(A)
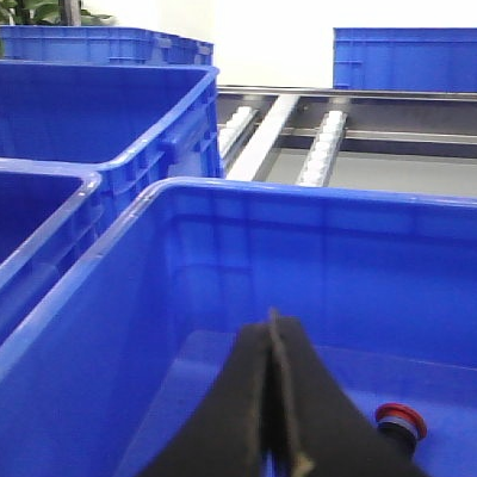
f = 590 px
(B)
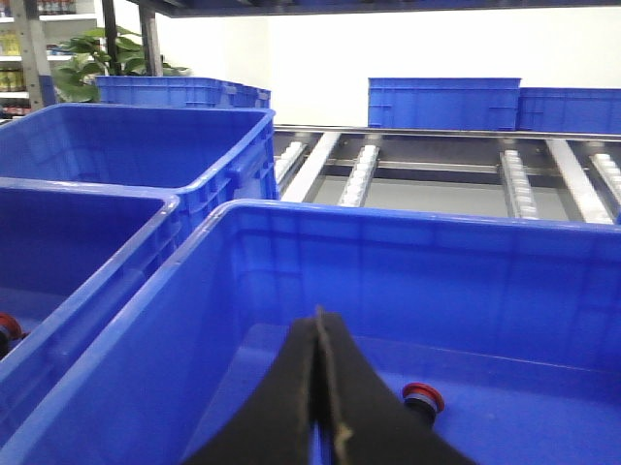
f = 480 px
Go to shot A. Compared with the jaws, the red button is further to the right in the image.
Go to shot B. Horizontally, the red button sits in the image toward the right.
